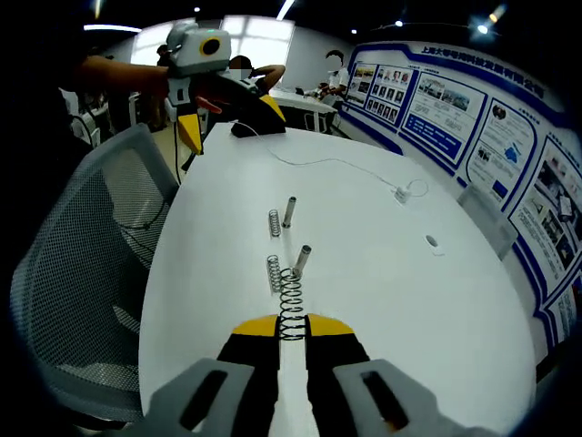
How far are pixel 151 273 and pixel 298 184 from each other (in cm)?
35.6

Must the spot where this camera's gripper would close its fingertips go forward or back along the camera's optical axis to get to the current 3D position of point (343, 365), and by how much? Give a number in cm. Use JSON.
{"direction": "back", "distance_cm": 7.0}

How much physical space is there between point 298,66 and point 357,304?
4852 mm

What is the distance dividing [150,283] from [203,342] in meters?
0.109

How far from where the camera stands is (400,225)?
1.381ft

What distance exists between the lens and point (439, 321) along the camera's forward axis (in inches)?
9.37

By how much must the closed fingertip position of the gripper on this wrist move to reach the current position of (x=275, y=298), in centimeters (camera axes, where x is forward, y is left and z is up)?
(10.7, 2.8, -3.1)

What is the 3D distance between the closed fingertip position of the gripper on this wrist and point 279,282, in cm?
12.5

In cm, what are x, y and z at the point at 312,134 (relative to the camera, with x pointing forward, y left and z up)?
(80.2, -8.3, 41.3)

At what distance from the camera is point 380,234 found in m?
0.375

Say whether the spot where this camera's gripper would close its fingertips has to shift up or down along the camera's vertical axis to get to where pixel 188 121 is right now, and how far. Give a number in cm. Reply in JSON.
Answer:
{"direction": "up", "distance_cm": 16.5}

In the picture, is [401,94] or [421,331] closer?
[421,331]

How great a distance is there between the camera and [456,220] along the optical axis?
0.565 metres

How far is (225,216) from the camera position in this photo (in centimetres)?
31.8

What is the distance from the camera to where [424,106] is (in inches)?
70.64

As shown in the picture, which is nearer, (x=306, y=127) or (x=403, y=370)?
(x=403, y=370)

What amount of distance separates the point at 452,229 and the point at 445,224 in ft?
0.126

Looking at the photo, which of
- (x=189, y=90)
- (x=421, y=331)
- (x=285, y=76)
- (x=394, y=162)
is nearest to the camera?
(x=189, y=90)

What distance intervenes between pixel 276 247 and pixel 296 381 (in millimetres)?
194

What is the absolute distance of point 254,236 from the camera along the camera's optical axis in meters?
0.300

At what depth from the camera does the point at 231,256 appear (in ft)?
0.864

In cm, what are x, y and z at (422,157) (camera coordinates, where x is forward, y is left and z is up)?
(203.2, -171.4, 91.0)

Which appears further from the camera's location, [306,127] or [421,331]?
[306,127]

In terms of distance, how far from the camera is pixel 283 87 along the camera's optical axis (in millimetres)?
3495

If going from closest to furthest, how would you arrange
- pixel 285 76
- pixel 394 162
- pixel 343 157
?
pixel 343 157, pixel 394 162, pixel 285 76

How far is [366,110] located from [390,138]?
0.961 meters

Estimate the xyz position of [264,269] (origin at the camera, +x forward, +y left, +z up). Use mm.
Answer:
(259, 42, -62)
